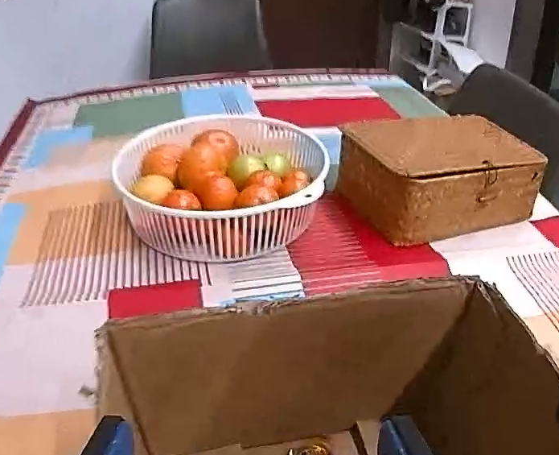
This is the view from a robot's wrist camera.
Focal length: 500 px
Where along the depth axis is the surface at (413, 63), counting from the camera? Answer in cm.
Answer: 213.8 centimeters or so.
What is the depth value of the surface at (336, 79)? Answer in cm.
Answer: The depth is 109.0 centimeters.
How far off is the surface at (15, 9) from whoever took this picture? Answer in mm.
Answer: The surface at (15, 9) sits about 1535 millimeters away.
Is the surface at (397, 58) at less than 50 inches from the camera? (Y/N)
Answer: N.
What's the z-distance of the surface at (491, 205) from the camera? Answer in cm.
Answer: Its depth is about 58.1 centimeters.
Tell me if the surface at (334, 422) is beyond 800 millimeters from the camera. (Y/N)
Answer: N.
